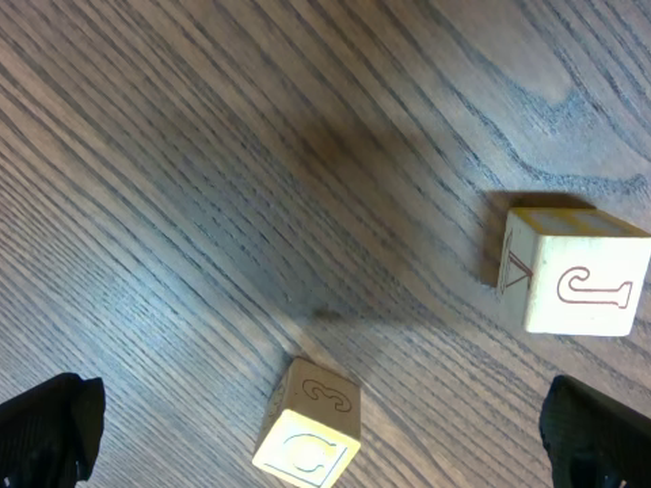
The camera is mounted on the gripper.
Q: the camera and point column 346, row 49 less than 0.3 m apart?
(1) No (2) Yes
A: (2) Yes
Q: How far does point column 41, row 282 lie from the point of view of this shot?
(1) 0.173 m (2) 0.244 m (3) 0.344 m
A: (1) 0.173 m
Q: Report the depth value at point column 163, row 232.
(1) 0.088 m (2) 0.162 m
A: (2) 0.162 m
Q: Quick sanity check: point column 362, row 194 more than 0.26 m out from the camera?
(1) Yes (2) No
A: (2) No
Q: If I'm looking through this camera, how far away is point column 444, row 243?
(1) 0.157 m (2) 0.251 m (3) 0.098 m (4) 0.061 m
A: (1) 0.157 m
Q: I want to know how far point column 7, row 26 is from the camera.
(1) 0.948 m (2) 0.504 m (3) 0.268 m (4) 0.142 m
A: (4) 0.142 m
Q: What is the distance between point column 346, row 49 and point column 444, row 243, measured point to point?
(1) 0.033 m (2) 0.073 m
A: (2) 0.073 m
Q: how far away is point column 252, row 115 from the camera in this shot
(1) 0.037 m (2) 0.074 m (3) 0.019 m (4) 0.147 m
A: (4) 0.147 m
